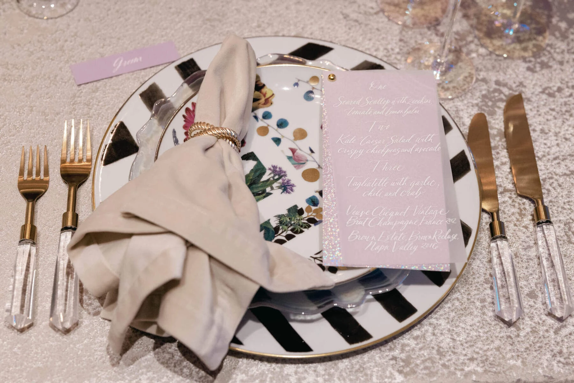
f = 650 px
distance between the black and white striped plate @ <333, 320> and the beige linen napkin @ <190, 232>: 132 millimeters
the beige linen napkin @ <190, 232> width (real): 173 millimeters
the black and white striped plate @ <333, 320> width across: 289 millimeters
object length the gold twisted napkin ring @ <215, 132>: 43 millimeters
